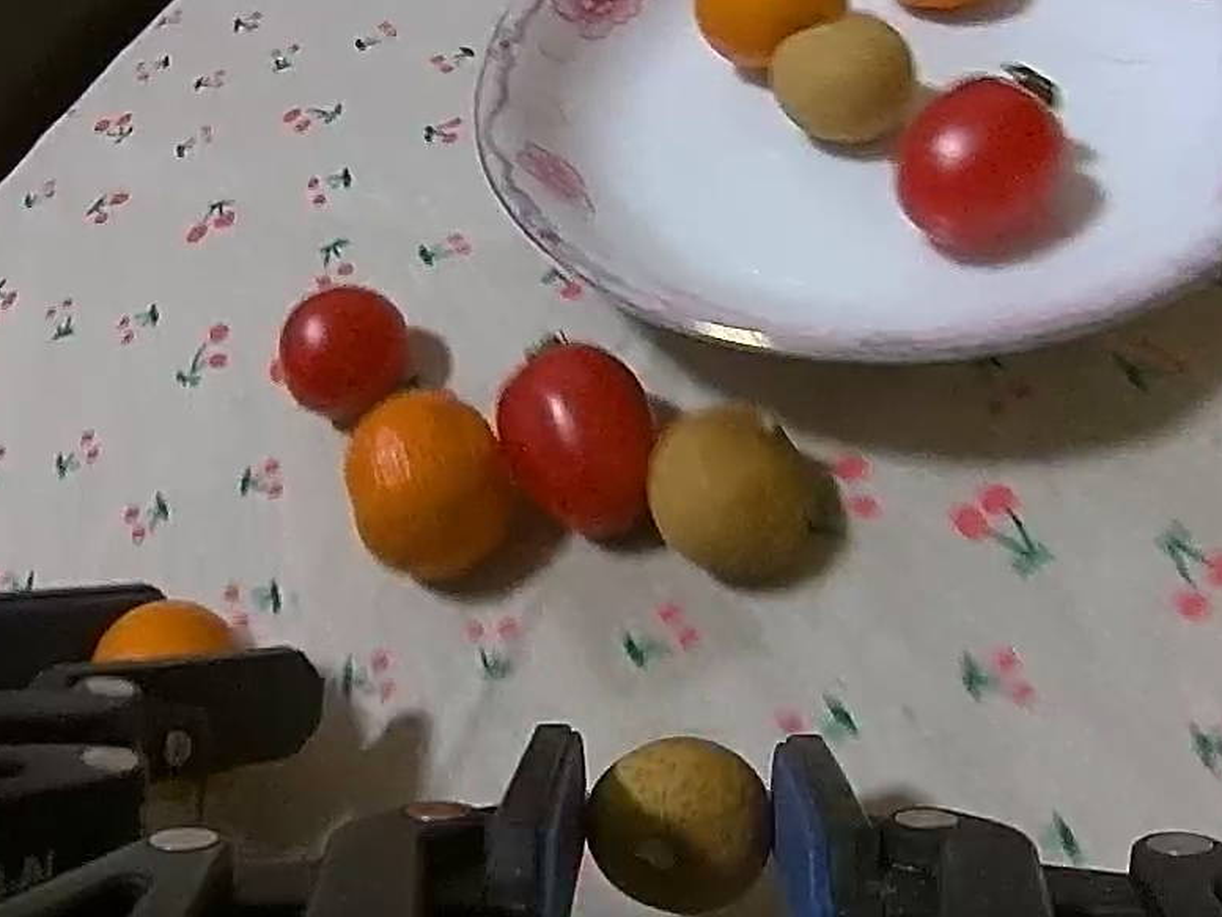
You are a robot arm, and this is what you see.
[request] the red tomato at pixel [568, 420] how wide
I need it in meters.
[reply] 0.030 meters
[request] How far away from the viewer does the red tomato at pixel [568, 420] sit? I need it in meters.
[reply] 0.212 meters
